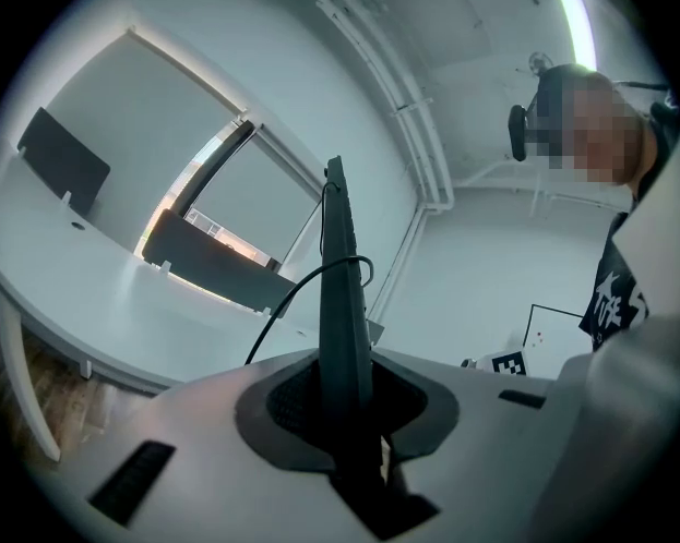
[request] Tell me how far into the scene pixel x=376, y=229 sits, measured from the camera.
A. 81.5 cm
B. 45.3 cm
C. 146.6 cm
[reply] C
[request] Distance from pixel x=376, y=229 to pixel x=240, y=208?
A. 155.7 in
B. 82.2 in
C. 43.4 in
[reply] C
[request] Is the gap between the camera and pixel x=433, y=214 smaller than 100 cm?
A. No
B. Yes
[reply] A
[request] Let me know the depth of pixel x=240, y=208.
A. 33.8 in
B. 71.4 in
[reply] A
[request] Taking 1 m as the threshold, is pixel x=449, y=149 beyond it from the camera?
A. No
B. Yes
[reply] B
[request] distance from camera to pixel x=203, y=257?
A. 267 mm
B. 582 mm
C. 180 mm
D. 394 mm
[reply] B
